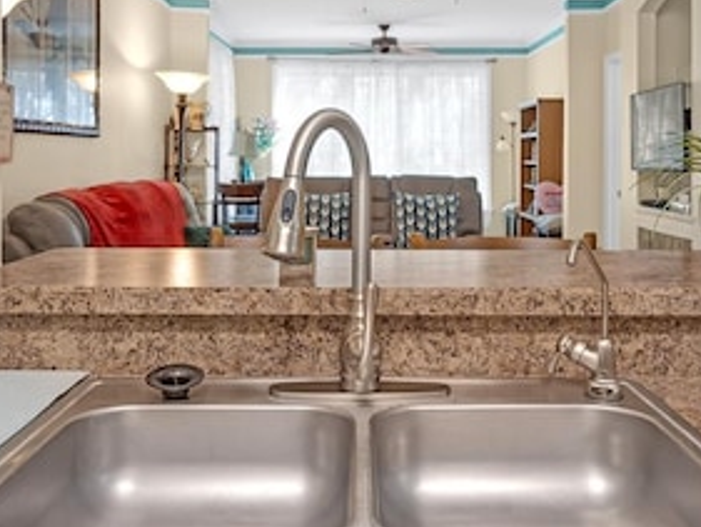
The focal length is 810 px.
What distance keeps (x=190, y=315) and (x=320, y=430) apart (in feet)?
0.86

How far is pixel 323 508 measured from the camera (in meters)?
1.05

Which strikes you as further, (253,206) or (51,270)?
(253,206)

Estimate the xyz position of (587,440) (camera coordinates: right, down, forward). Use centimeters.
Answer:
(31, 22, 106)

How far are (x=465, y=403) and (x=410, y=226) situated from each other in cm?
574

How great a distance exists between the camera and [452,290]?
115 centimetres

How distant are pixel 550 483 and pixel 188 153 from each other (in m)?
5.98

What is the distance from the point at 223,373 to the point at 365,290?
0.82 ft

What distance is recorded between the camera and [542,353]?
117cm

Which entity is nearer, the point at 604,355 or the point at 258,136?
the point at 604,355

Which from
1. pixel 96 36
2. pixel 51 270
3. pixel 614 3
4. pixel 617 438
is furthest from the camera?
pixel 614 3

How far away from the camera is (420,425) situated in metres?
1.08

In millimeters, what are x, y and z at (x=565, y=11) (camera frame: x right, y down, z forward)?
(1922, -2253, 6919)

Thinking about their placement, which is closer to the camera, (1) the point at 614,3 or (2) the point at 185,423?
(2) the point at 185,423

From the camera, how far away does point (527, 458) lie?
108cm

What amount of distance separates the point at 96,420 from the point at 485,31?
26.8ft

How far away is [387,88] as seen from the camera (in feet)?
31.5

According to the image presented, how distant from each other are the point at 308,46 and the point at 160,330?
8600 millimetres

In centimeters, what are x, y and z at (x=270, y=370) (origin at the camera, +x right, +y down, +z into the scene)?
(-11, 15, 120)

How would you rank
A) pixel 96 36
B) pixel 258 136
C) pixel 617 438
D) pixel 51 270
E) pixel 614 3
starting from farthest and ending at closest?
pixel 258 136 > pixel 614 3 > pixel 96 36 > pixel 51 270 > pixel 617 438

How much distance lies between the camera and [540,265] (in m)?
1.42

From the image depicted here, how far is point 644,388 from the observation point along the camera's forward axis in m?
1.11

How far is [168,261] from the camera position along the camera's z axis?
150 cm
